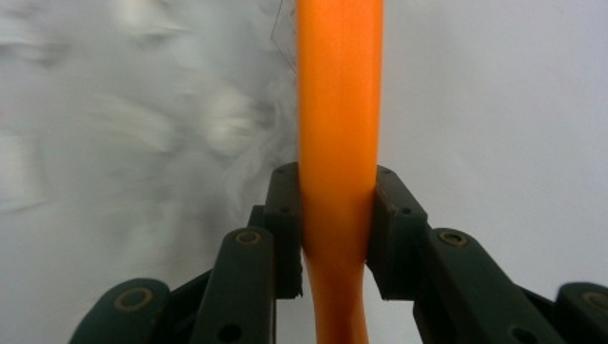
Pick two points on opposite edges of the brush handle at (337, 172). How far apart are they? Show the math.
Physical span ≈ 2.2 cm
Endpoints: (298, 172), (376, 172)
Apparent span = 376 − 298 = 78 px
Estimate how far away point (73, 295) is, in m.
0.152
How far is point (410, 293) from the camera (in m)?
0.079
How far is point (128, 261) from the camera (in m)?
0.153
